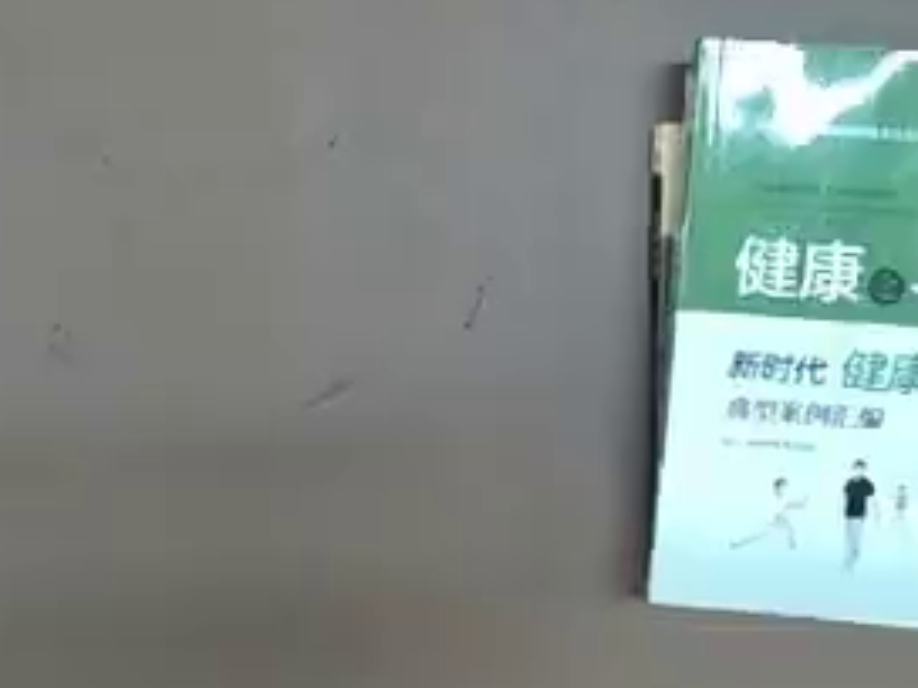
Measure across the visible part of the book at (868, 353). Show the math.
Physical size ≈ 23.8 cm
Edge pixels: (843, 618), (897, 50)
Apparent size = √((897 - 843)² + (618 - 50)²) = 571 px
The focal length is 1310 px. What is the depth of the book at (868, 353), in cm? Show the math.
Distance = focal length · physical size / apparent size = 1310 · 23.8 / 571 = 54.6 cm
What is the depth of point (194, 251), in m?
0.60
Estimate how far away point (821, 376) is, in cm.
54.6
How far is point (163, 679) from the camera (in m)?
0.62
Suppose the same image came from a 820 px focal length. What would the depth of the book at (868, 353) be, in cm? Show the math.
Distance = focal length · physical size / apparent size = 820 · 23.8 / 571 = 34.2 cm
